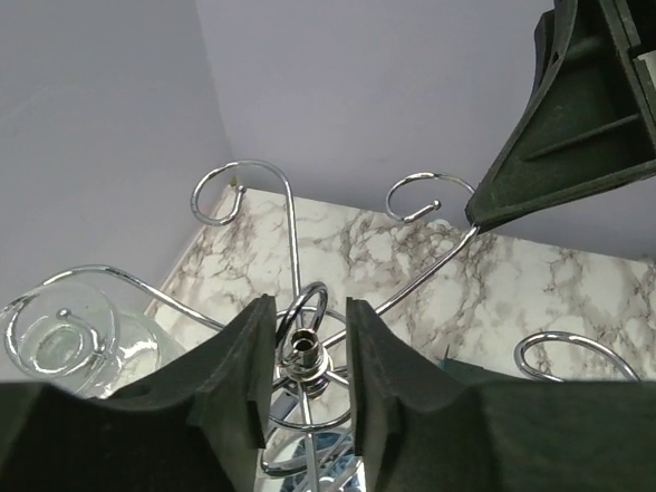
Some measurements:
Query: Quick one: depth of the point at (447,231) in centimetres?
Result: Approx. 66.9 centimetres.
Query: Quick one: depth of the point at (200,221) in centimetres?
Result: Approx. 68.2 centimetres.
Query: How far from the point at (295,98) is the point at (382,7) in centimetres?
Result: Approx. 18.0 centimetres.
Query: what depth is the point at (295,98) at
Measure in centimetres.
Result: Approx. 64.0 centimetres.
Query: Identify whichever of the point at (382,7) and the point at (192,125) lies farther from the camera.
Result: The point at (192,125).
